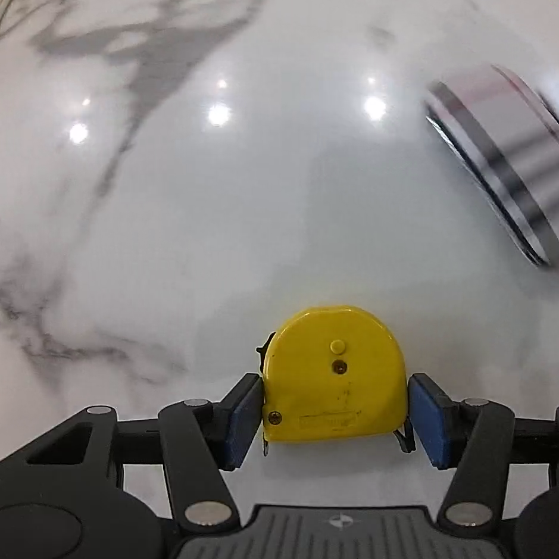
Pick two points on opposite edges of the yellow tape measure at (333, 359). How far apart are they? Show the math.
True span ~ 4.5 cm
Edges: (331, 306), (338, 439)
Apparent span = sqrt((338 - 331)**2 + (439 - 306)**2) = 133 px
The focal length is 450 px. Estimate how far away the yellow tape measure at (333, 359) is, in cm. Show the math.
Distance from the camera = focal length * true span / apparent span = 450 * 4.5 / 133 = 15.2 cm
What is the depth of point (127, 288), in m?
0.18
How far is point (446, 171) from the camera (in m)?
0.21
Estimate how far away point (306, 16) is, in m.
0.24
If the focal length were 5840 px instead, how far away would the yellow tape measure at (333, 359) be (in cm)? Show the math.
Distance from the camera = focal length * true span / apparent span = 5840 * 4.5 / 133 = 197.6 cm
